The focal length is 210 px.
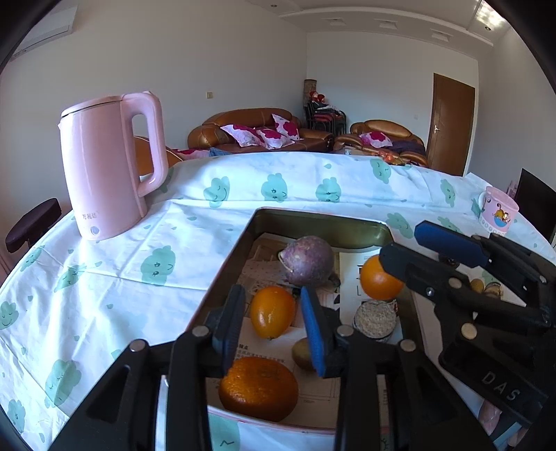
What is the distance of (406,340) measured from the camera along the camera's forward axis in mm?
63

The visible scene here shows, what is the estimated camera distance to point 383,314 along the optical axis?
131 millimetres

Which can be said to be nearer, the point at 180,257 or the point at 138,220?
the point at 180,257

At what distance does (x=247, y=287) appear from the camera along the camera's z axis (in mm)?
197

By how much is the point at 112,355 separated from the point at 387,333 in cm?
21.8

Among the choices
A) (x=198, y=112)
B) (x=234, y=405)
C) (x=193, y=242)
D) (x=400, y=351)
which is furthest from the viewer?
(x=198, y=112)

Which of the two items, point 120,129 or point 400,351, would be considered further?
point 120,129

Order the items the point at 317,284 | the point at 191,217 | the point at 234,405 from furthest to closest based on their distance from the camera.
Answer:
the point at 191,217 > the point at 317,284 > the point at 234,405

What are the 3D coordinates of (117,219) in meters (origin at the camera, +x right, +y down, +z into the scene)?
(-0.238, -0.027, 0.264)

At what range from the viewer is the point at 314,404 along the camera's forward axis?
10.8 cm

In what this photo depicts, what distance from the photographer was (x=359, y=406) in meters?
0.041

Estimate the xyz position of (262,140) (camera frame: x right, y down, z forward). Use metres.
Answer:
(-0.109, -1.077, 2.193)

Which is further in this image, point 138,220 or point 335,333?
point 138,220

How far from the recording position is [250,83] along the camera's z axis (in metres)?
2.532

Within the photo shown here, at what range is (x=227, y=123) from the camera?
222.6 cm

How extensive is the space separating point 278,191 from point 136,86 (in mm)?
2206

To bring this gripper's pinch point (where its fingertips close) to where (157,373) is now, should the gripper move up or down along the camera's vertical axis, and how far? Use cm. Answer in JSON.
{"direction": "down", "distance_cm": 1.9}

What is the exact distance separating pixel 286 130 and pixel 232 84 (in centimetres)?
102.1

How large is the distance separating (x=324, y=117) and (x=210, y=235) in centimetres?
382.2

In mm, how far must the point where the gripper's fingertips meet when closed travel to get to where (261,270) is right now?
86

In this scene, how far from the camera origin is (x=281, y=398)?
0.086 meters

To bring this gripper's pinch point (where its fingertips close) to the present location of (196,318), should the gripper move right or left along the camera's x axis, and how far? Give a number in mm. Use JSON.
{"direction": "left", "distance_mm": 46}

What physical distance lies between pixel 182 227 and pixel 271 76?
365.2cm

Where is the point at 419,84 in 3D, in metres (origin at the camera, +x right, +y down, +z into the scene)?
(2.663, -2.775, 2.362)

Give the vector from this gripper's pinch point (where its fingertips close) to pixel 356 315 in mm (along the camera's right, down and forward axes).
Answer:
(60, 21, 5)

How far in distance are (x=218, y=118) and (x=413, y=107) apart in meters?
3.389

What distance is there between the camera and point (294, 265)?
0.571ft
